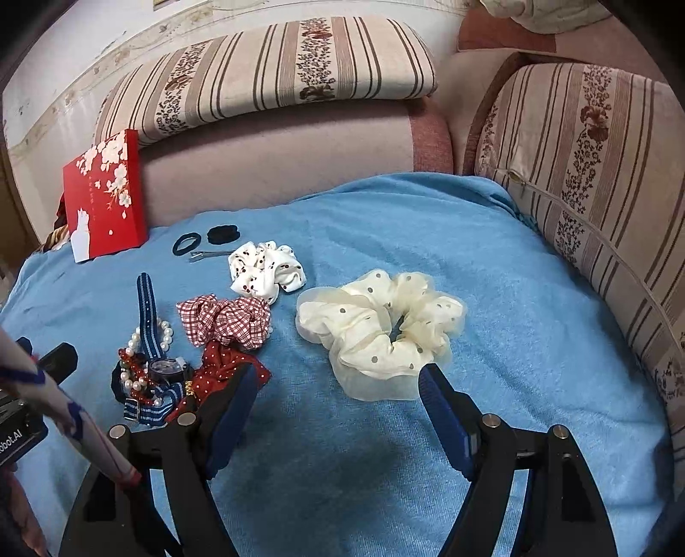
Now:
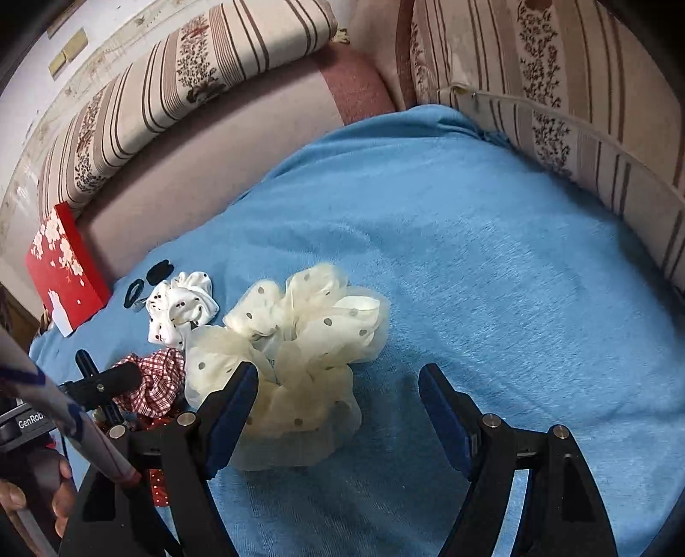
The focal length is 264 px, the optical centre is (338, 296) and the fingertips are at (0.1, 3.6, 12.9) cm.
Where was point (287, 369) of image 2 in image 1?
[410, 329]
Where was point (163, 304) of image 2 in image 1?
[251, 261]
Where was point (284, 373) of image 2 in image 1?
[404, 332]
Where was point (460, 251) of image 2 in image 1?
[499, 292]
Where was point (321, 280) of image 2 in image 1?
[419, 283]
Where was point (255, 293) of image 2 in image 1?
[374, 276]
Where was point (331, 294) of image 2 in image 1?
[426, 294]
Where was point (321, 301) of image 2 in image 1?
[420, 296]
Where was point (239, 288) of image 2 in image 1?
[327, 271]
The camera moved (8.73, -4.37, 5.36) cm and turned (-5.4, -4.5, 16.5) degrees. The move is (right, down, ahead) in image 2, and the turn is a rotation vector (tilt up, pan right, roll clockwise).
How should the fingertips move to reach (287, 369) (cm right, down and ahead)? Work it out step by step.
Match in image 1: (410, 329)
Lens distortion: small
Corrected for the turn = (410, 329) rotated by (5.4, 4.5, -16.5) degrees = (435, 280)
Disparity in x = 435 − 287 = 148 px
Pixels from centre = 435 − 338 = 97 px
Depth = (focal length × move right − pixels from centre × move ahead) ÷ disparity = (264 × 8.73 − 97 × 5.36) ÷ 148 = (2304.72 − 519.92) ÷ 148 = 1784.8 ÷ 148 = 12.1 cm
Right of the camera ≈ -2.5 cm
Down from the camera ≈ 3.5 cm
From the fingertips = (right, down, depth) − fingertips = (-2.5, 3.5, 12.1) − (0.1, 3.6, 12.9) = (-2.6, -0.1, -0.8) cm
Between the fingers? maybe
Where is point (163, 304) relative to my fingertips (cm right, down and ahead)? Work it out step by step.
Match in image 1: (251, 261)
Lens distortion: too large to triangulate
Depth by eye ≈ 20.8 cm
Right of the camera ≈ -16.4 cm
Down from the camera ≈ 0.7 cm
From the fingertips = (right, down, depth) − fingertips = (-16.4, 0.7, 20.8) − (0.1, 3.6, 12.9) = (-16.5, -2.9, 7.9) cm
Between the fingers? no
